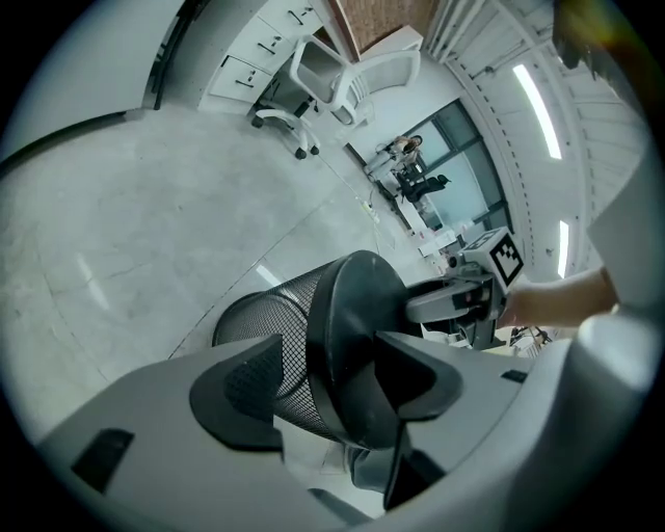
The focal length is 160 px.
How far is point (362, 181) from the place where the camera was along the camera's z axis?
1948mm

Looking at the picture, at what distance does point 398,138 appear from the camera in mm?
2296

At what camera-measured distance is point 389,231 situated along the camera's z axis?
1.64 metres

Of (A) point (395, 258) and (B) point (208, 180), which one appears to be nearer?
(B) point (208, 180)

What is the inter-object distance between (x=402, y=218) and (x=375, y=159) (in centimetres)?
144.6

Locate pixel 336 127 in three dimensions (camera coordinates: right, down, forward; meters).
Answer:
(0.069, -1.717, 1.618)

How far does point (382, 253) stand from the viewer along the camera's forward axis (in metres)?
1.12

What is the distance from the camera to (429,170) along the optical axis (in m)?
2.76

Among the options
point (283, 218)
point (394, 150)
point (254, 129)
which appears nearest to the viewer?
point (283, 218)

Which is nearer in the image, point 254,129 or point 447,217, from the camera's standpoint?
point 254,129

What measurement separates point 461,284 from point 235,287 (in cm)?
39.2

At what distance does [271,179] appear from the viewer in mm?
547

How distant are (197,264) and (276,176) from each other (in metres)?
0.48

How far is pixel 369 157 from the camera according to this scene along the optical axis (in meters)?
2.74

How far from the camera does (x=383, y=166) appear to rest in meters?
2.48

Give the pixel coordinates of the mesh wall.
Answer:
[260, 311]

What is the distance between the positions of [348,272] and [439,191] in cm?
413.1

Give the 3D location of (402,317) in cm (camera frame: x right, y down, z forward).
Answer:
(7.7, 5.9, 15.3)
